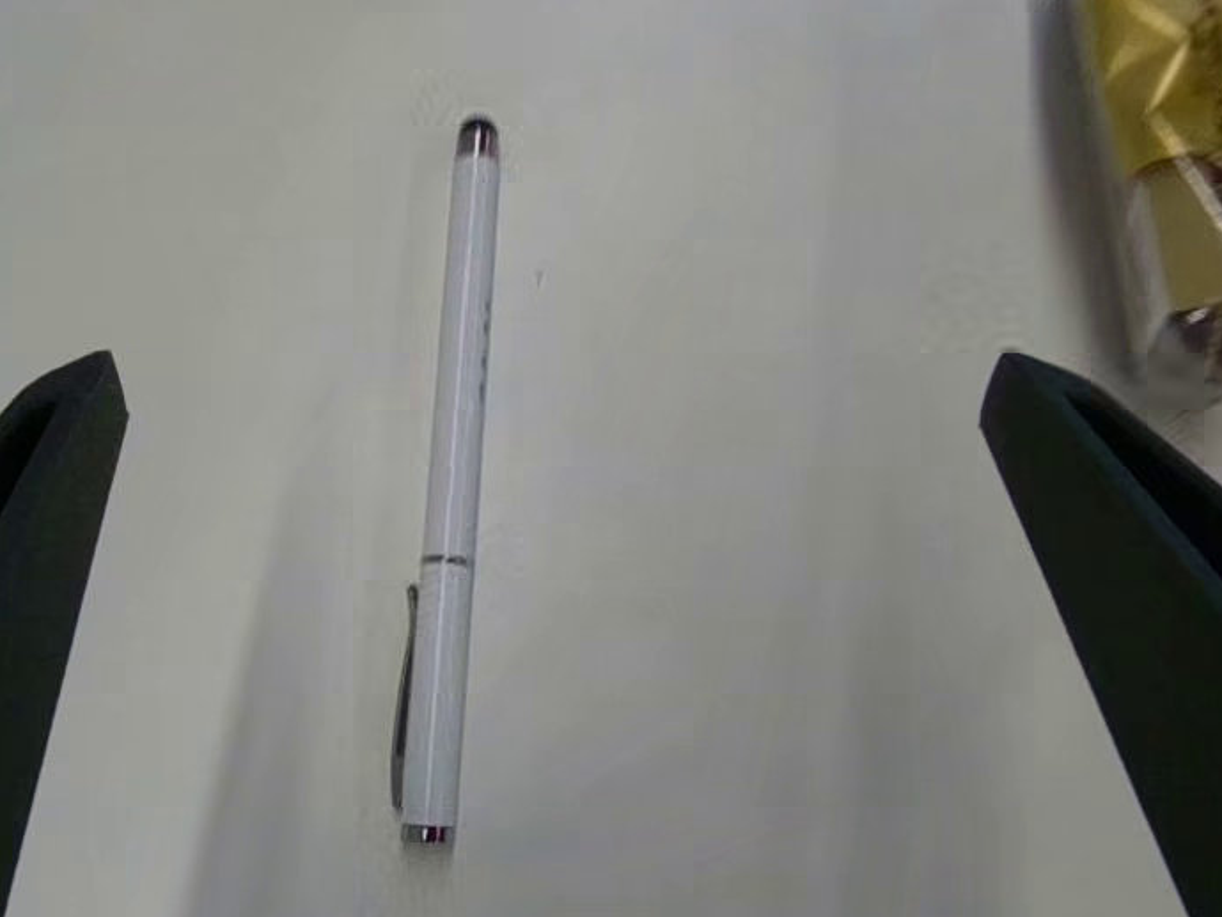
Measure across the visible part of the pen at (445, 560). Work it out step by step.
Actual span ≈ 14.1 cm
Opposite edges: (423, 843), (481, 117)
Span in pixels = √((481 − 423)² + (843 − 117)²) = 728 px
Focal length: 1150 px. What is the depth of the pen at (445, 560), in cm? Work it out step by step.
Distance = focal length × actual span ÷ span in pixels = 1150 × 14.1 ÷ 728 = 22.3 cm
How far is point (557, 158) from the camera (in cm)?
23.7
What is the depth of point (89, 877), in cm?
19.4
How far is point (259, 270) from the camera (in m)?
0.230
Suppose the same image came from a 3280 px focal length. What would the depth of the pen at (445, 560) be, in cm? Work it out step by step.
Distance = focal length × actual span ÷ span in pixels = 3280 × 14.1 ÷ 728 = 63.5 cm
